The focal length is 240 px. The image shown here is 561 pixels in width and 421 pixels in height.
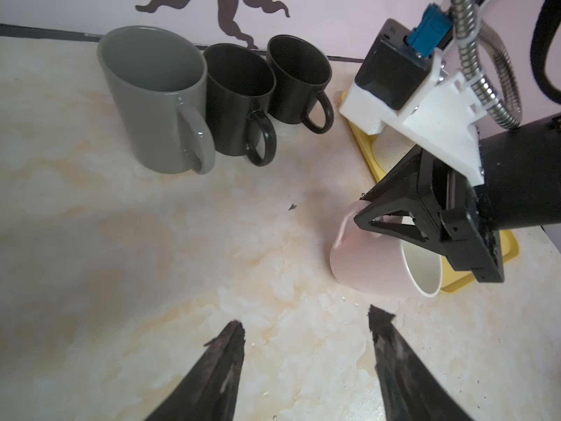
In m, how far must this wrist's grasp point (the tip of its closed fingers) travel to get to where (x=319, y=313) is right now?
0.191

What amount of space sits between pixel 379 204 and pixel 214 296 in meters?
0.184

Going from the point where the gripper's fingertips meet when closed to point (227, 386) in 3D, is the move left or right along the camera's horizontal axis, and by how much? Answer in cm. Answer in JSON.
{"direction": "left", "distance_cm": 2.7}

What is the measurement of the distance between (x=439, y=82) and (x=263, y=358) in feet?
0.843

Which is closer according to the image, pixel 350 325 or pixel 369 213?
pixel 369 213

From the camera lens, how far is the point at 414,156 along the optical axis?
16.5 cm

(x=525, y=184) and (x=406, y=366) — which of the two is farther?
(x=525, y=184)

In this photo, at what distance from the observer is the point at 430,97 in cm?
11.9

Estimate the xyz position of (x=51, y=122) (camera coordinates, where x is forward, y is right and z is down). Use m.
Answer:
(0.282, -0.245, -0.090)

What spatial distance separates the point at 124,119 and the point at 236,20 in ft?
1.016

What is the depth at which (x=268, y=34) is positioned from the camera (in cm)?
45.9

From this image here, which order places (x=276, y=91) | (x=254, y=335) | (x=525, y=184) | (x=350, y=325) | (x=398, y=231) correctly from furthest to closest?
(x=276, y=91), (x=350, y=325), (x=254, y=335), (x=398, y=231), (x=525, y=184)

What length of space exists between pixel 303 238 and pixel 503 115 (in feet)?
0.750

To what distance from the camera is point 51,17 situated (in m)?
0.343

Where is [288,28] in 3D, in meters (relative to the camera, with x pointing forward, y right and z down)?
(0.465, 0.018, -0.345)

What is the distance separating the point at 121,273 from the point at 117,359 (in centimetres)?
6.6

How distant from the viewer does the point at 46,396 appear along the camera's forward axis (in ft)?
0.653

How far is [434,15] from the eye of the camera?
0.315 feet

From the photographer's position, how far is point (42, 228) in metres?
0.241

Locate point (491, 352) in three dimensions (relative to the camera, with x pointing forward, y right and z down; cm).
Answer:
(31.1, 30.2, 19.0)

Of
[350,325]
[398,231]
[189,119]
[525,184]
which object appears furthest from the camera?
[350,325]

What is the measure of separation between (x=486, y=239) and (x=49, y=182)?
368mm

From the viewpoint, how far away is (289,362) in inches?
9.66

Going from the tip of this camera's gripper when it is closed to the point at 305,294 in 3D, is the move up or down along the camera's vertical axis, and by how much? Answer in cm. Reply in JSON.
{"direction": "down", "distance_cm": 4.4}

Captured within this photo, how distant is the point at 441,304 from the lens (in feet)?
1.053

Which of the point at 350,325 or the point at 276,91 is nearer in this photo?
the point at 350,325

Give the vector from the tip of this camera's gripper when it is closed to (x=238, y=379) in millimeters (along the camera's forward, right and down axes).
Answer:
(0, -26, 13)
